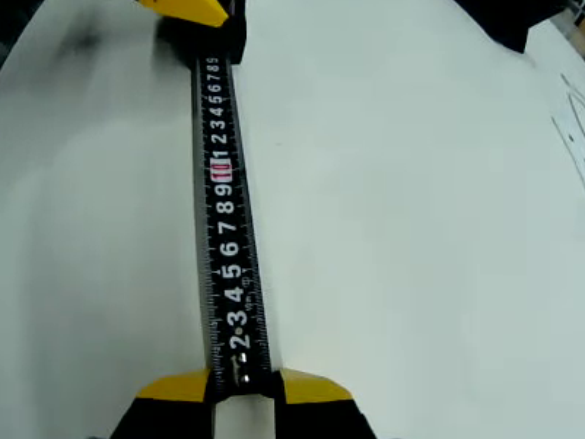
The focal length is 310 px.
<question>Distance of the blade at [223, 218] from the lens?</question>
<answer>13.2 cm</answer>
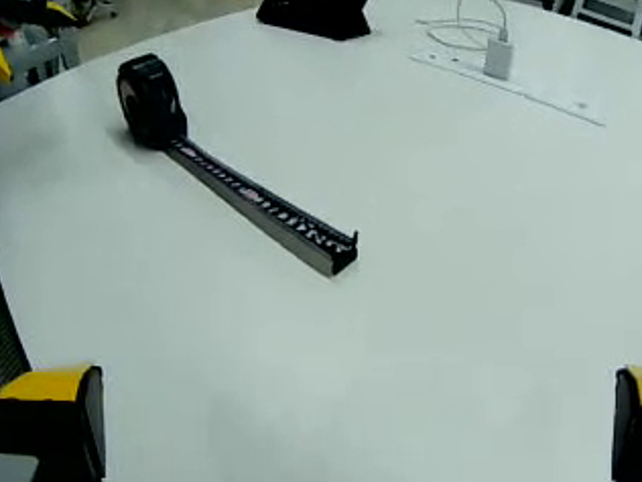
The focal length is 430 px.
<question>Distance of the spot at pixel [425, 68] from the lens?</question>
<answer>56.1 cm</answer>
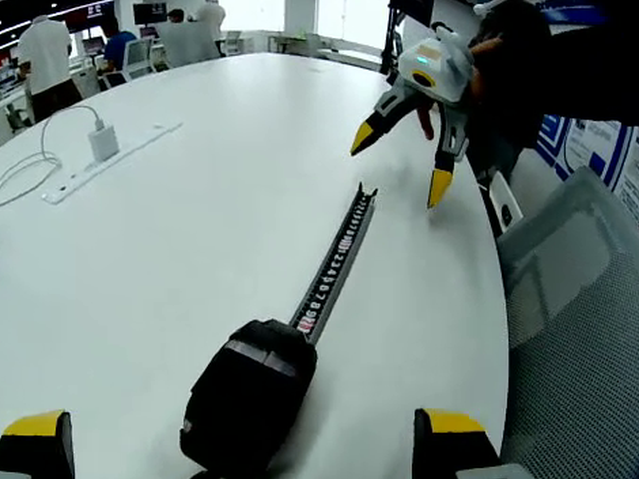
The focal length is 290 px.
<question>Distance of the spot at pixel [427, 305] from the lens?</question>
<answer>26.2 cm</answer>
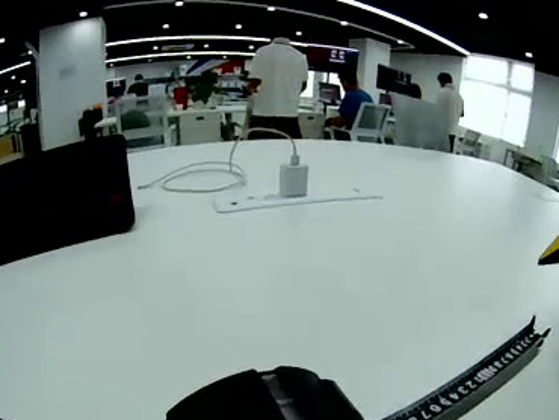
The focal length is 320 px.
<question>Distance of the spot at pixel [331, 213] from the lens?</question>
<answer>46.6 cm</answer>
